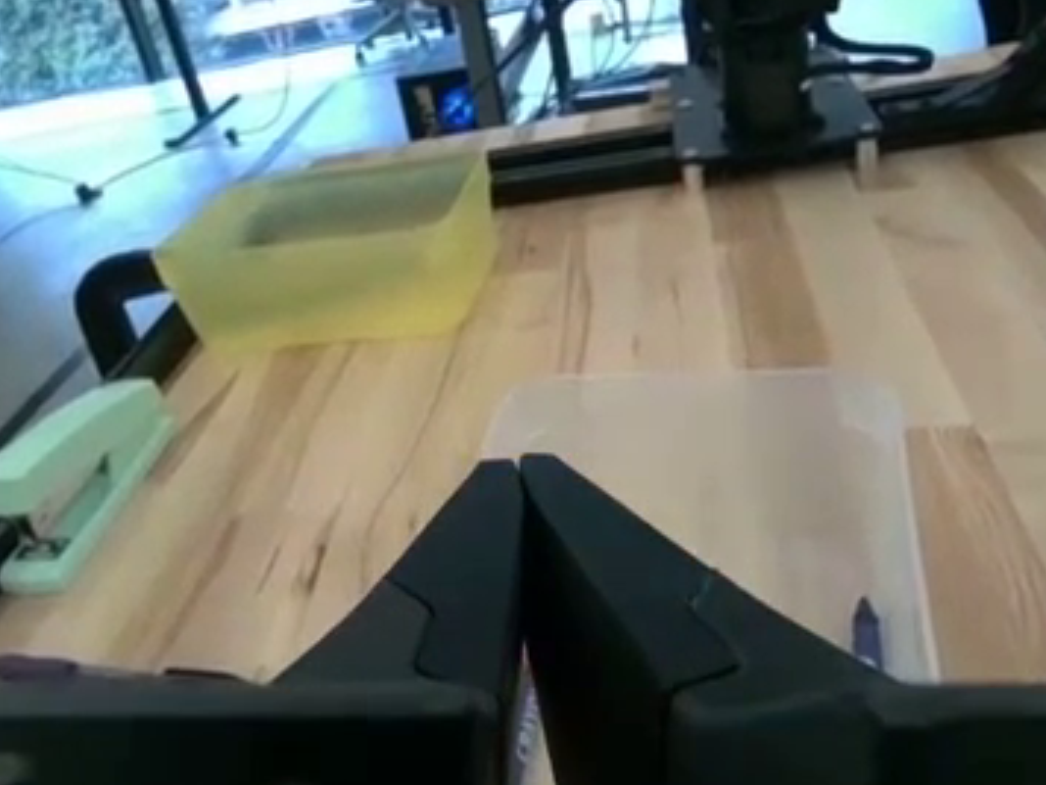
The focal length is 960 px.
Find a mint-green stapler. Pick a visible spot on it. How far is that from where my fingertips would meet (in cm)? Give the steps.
Where the fingertips would meet: at (512, 499), depth ≈ 11.0 cm
Mint-green stapler: at (57, 483), depth ≈ 41.4 cm
Forward = object depth − fingertip depth = 41.4 − 11.0 = 30.4 cm
Right of the fingertips ≈ -17.0 cm
Down from the fingertips ≈ 4.7 cm
Total distance = √(forward² + right² + down²) = √(30.4² + (-17.0)² + 4.7²) = 35.1 cm
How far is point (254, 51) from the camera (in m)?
4.461
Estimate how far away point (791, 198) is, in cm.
57.9
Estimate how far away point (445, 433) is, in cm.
44.2
